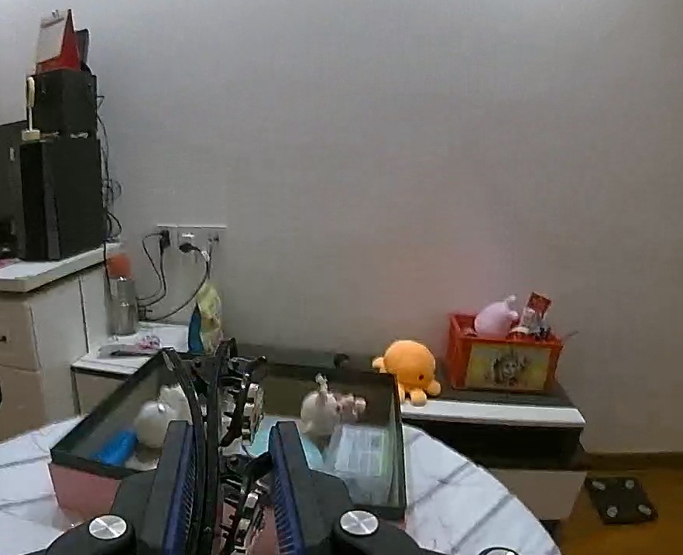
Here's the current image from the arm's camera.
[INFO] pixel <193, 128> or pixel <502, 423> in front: Pixel <502, 423>
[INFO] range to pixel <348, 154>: 1.40 m
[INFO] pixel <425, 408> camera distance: 1.18 m
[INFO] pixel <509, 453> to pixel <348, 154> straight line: 0.96 m
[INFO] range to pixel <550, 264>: 1.44 m
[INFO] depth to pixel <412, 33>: 1.31 m
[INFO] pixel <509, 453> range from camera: 1.18 m
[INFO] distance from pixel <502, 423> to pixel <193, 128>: 1.23 m
